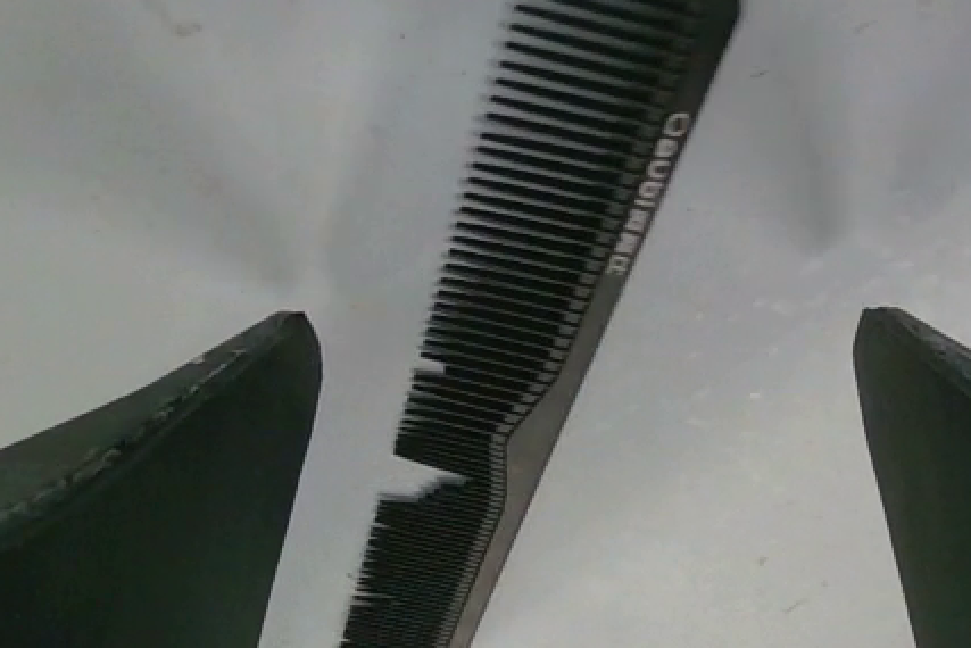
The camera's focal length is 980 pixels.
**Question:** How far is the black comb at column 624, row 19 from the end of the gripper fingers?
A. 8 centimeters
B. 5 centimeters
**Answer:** B

